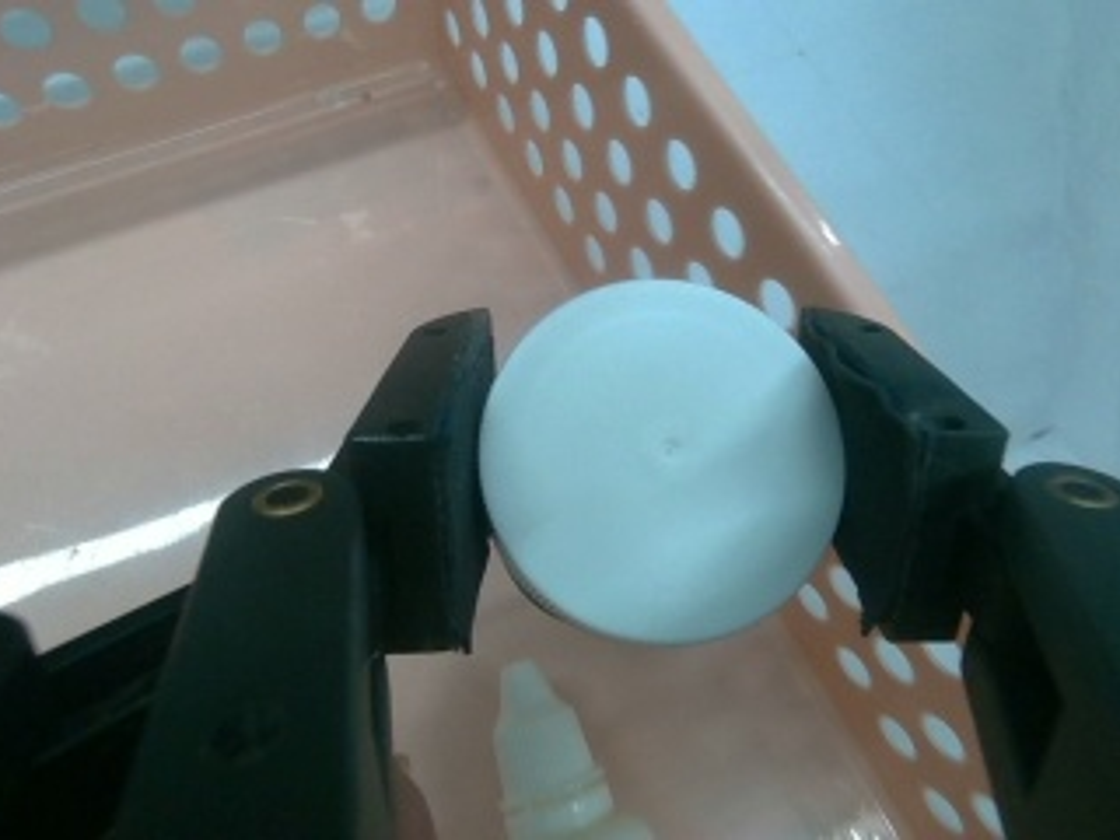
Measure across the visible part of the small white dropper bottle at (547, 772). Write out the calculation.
True size: about 1.8 cm
Endpoints: (502, 801), (588, 747)
Apparent size = sqrt((588 - 502)^2 + (801 - 747)^2) = 102 px
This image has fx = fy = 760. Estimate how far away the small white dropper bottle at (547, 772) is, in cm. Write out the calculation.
Distance = focal length * true size / apparent size = 760 * 1.8 / 102 = 13.4 cm
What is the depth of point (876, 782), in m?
0.160
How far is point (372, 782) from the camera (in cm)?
5.1
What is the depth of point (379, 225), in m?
0.193
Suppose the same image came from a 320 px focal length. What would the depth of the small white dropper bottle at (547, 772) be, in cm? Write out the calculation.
Distance = focal length * true size / apparent size = 320 * 1.8 / 102 = 5.6 cm
